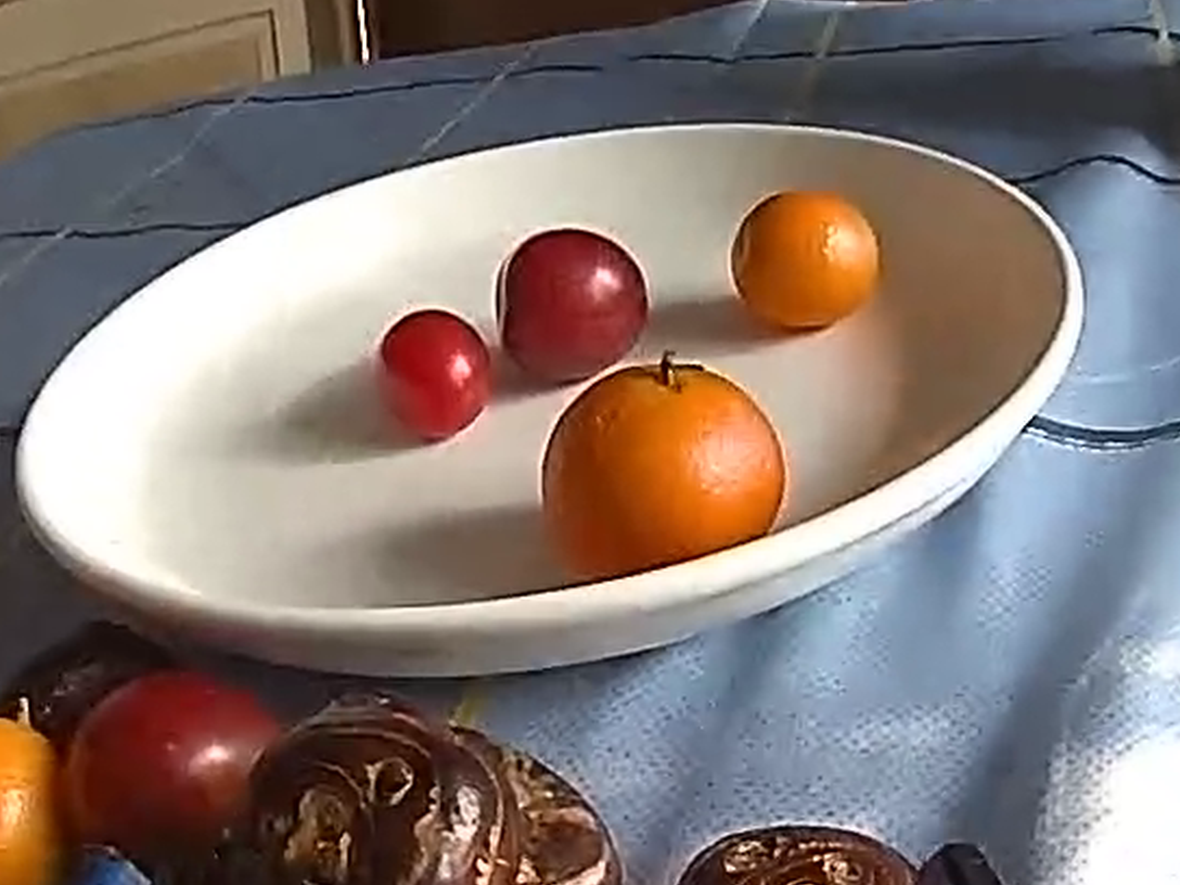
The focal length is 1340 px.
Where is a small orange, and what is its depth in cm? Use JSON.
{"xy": [799, 254], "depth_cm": 32.5}
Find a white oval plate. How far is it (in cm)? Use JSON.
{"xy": [220, 469], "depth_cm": 33.8}
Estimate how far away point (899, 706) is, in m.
0.23
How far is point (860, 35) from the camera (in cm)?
58.8
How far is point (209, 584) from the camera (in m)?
0.29
